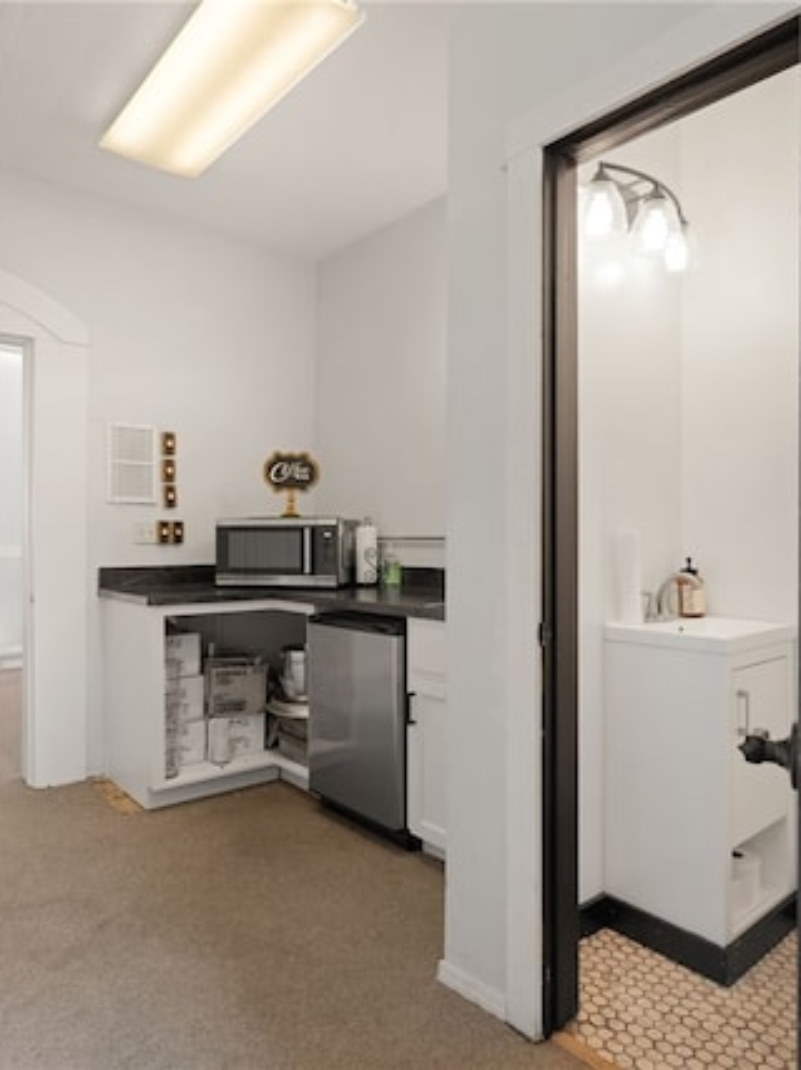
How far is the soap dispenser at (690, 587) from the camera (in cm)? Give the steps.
Edges: (688, 556), (693, 618)
Real size ≈ 19.9 cm
Size in the image = sqrt((693 - 688)^2 + (618 - 556)^2) = 62 px
Focal length ≈ 730 px
Depth = focal length * real size / size in the image = 730 * 19.9 / 62 = 234.3 cm
